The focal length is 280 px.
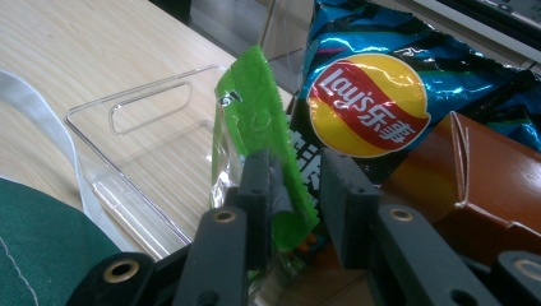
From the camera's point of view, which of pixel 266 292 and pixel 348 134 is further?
pixel 266 292

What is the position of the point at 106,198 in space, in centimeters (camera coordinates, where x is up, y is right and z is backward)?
(-3.9, -14.1, -23.8)

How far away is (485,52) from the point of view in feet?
3.72

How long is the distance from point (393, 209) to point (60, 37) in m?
0.47

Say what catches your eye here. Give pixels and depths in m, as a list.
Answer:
- green seaweed packet [262, 137]: 0.113 m
- brown carton [485, 172]: 0.068 m

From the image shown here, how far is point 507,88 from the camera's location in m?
0.12

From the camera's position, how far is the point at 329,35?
0.16 metres

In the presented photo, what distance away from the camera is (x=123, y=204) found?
23.9 centimetres

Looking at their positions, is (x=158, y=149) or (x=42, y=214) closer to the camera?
(x=42, y=214)

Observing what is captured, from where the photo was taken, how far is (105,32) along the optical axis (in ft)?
1.34

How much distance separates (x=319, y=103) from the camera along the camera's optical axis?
0.15 metres

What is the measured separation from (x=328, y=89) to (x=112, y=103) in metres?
0.17

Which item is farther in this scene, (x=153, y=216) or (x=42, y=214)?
(x=153, y=216)

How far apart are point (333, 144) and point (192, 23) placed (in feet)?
6.61

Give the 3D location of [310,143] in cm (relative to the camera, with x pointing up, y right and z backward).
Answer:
(0.6, 2.3, -15.8)

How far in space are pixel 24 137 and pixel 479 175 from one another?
339 mm

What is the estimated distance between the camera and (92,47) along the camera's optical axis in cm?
37.7

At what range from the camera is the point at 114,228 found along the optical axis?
222mm
